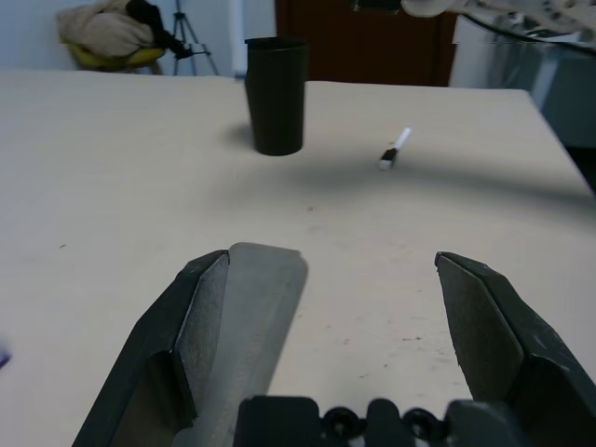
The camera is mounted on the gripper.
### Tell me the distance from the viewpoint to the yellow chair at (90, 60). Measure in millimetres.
1414 millimetres

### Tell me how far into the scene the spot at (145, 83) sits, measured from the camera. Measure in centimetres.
70.6 centimetres

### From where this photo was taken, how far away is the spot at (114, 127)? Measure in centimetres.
51.6 centimetres

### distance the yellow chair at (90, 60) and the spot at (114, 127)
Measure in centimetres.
116.7 centimetres

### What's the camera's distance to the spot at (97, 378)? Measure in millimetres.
198 millimetres

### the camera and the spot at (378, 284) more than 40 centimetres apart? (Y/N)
N

